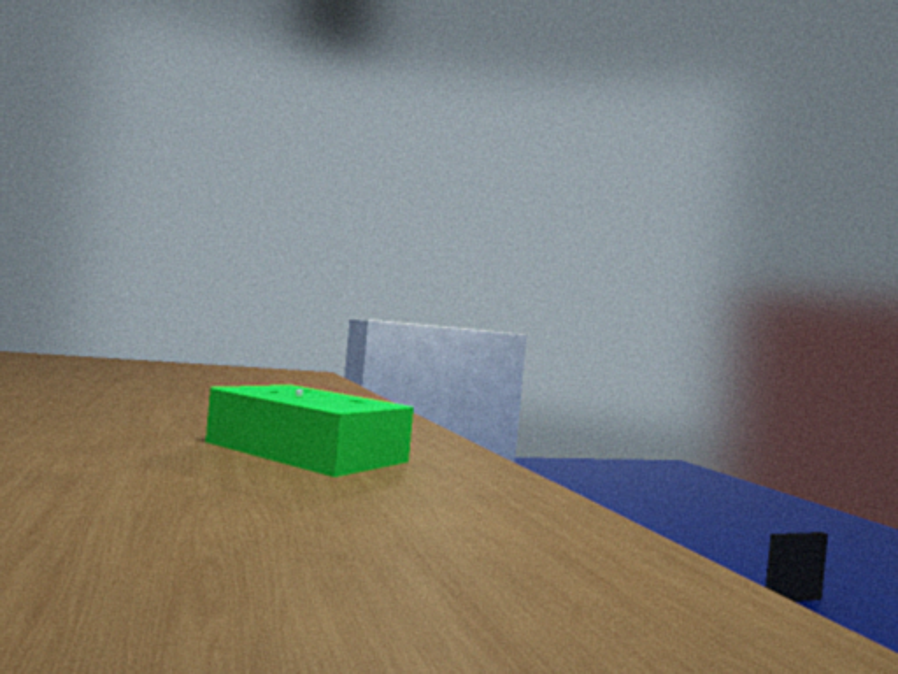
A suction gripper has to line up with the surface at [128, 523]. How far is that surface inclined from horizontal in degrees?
0°
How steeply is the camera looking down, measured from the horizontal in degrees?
1°
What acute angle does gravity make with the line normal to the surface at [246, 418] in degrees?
90°
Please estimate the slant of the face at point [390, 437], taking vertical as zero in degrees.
0°
